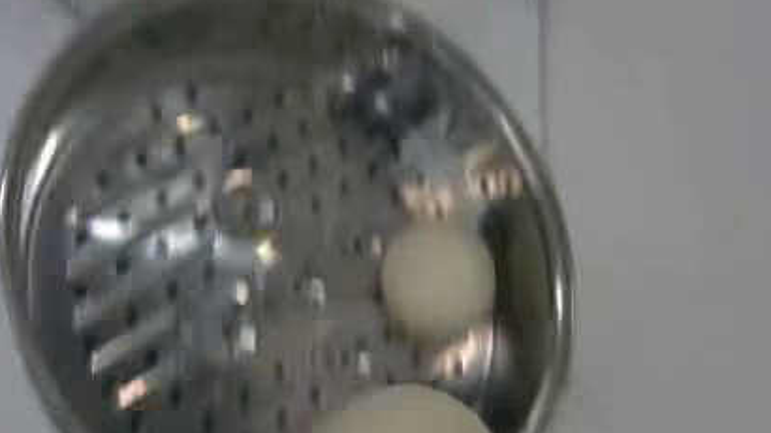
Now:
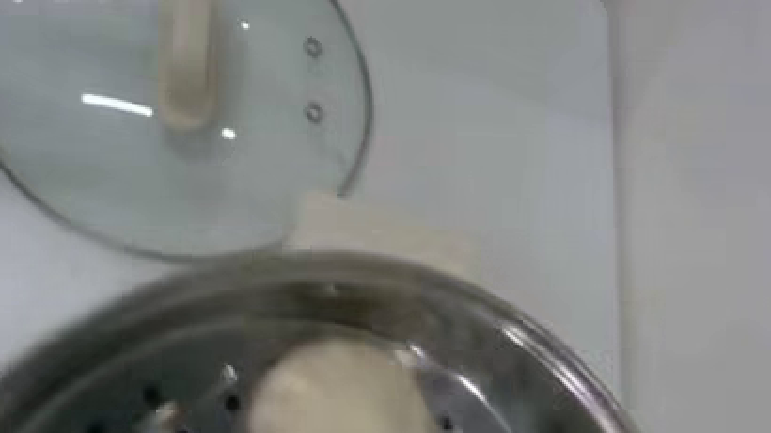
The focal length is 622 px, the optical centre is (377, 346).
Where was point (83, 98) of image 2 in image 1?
out of view
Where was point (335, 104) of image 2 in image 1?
out of view
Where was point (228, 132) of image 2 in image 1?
out of view
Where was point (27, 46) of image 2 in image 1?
out of view
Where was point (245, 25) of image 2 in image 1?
out of view
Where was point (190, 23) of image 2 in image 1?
out of view
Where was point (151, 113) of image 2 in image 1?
out of view
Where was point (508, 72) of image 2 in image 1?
out of view
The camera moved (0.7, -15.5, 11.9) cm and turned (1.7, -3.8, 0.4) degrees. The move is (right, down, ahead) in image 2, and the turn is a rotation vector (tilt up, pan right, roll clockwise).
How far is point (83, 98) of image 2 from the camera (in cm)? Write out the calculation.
Match in image 1: out of view, so can't triangulate
Depth ≈ 41.8 cm
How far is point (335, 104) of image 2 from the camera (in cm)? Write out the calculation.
Match in image 1: out of view, so can't triangulate
Depth ≈ 48.5 cm
